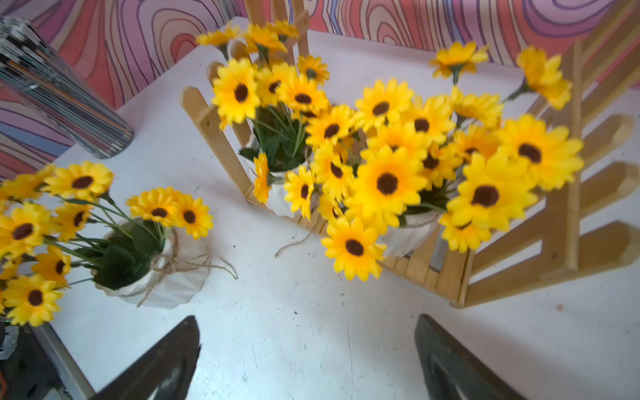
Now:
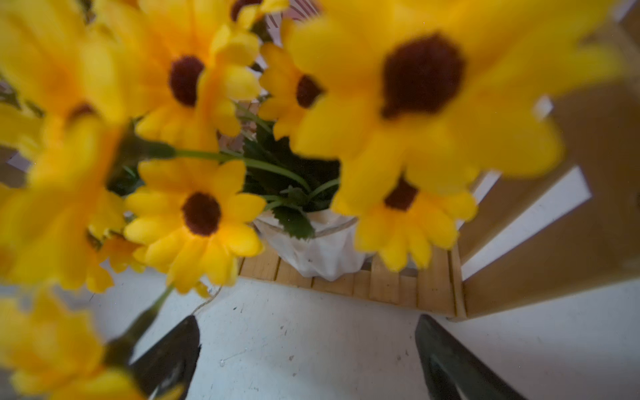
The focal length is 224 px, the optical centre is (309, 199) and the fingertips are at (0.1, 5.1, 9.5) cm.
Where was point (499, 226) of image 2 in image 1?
[498, 257]
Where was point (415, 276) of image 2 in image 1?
[438, 272]
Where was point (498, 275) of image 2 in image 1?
[490, 282]
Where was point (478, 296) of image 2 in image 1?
[475, 294]
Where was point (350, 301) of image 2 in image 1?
[388, 274]
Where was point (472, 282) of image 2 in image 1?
[474, 286]
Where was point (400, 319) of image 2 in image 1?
[420, 296]
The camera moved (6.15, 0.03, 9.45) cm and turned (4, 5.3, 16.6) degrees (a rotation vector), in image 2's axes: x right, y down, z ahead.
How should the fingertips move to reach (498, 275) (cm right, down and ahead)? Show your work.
Match in image 1: (490, 282)
Lens distortion: small, but non-square pixels can throw off triangulation
Estimated depth ≈ 11.1 cm
Right of the camera ≈ 9.4 cm
Down from the camera ≈ 3.5 cm
From the fingertips = (right, down, depth) − fingertips = (9.4, 3.5, 11.1) − (0.1, 5.1, 9.5) = (9.3, -1.6, 1.6) cm
Would closing now pinch that exact spot? no
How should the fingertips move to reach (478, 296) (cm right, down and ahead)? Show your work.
Match in image 1: (475, 294)
Lens distortion: small, but non-square pixels can throw off triangulation
Estimated depth ≈ 12.8 cm
Right of the camera ≈ 9.7 cm
Down from the camera ≈ 5.2 cm
From the fingertips = (right, down, depth) − fingertips = (9.7, 5.2, 12.8) − (0.1, 5.1, 9.5) = (9.6, 0.1, 3.3) cm
Would closing now pinch that exact spot? no
